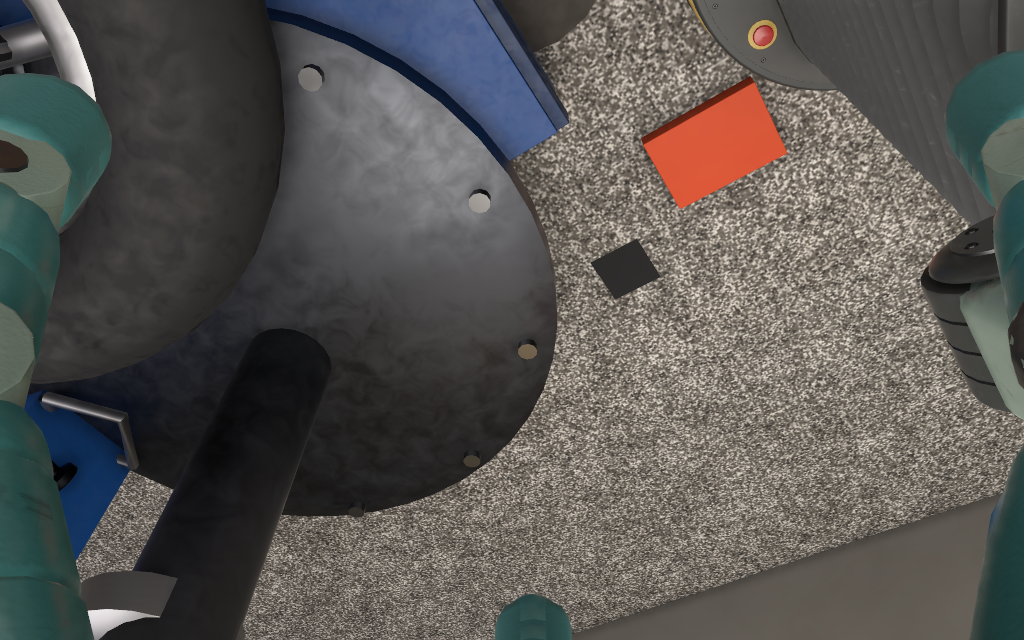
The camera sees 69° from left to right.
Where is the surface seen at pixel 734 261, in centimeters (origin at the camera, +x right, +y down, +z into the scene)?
(53.2, -14.0, 178.6)

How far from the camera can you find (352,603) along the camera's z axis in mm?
2655

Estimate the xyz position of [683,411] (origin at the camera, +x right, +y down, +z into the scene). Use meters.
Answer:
(0.476, 0.254, 2.073)

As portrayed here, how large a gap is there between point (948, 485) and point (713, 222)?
3.928 ft

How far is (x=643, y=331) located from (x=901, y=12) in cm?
131.9

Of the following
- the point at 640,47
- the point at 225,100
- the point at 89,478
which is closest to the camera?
the point at 225,100

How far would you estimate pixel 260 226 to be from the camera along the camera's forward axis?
1.194m

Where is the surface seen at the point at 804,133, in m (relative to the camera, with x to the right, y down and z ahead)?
(0.625, -0.399, 1.596)

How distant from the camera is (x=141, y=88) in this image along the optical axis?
987 mm

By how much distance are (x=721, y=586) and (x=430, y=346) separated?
1.561m

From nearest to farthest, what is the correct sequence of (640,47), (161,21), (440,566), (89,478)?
1. (161,21)
2. (640,47)
3. (89,478)
4. (440,566)

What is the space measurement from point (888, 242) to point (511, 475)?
3.946ft

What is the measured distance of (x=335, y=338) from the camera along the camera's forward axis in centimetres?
154.1

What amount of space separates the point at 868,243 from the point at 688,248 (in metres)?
0.417

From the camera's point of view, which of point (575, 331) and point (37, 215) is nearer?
point (37, 215)

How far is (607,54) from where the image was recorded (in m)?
1.512

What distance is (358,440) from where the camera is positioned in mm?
1712

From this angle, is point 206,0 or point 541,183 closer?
point 206,0

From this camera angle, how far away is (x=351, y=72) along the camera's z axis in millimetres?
1236

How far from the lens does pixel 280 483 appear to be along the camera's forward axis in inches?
50.37

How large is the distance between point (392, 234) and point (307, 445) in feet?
2.012

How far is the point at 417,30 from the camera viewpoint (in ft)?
4.145

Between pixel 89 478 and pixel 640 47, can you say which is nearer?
pixel 640 47
